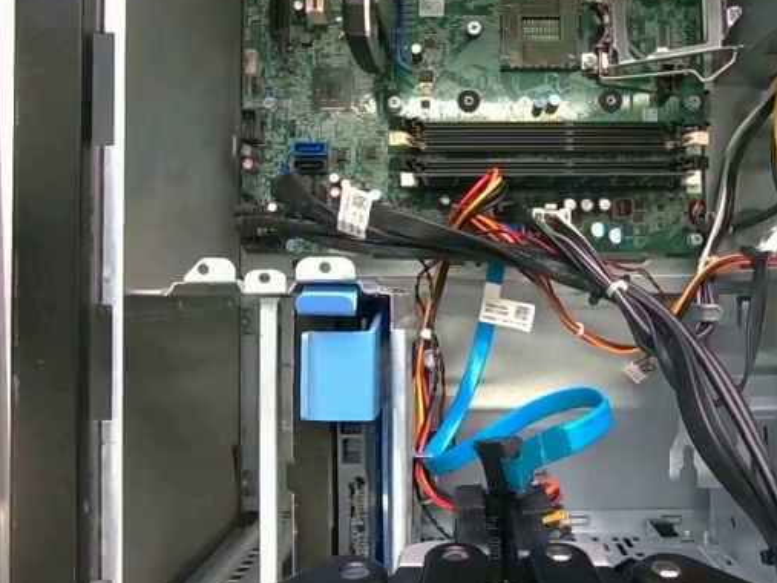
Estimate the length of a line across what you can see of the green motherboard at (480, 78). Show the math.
True size ~ 24.0 cm
Endpoints: (245, 76), (698, 80)
Size in the image = sqrt((698 - 245)**2 + (80 - 76)**2) = 453 px
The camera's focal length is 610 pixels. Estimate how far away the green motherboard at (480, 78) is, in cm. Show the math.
Distance from the camera = focal length * true size / size in the image = 610 * 24.0 / 453 = 32.3 cm
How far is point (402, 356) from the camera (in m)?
0.19
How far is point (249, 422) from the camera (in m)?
0.33
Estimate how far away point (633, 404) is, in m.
0.33
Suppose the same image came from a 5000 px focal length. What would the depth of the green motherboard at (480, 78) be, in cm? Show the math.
Distance from the camera = focal length * true size / size in the image = 5000 * 24.0 / 453 = 264.9 cm
